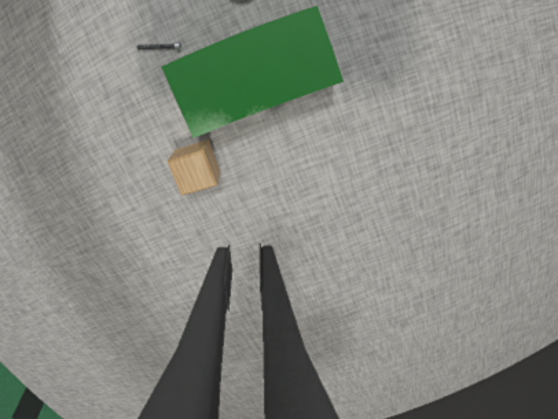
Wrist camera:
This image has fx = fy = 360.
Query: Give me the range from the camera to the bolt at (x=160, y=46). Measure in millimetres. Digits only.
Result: 227
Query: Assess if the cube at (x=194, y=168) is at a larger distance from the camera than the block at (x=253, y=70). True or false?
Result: true
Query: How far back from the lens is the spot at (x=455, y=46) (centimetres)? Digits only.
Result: 23.7
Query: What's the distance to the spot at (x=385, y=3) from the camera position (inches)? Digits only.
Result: 8.8
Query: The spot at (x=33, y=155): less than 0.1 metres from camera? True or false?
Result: false
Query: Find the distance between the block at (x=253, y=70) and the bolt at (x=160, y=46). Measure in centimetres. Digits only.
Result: 7.8
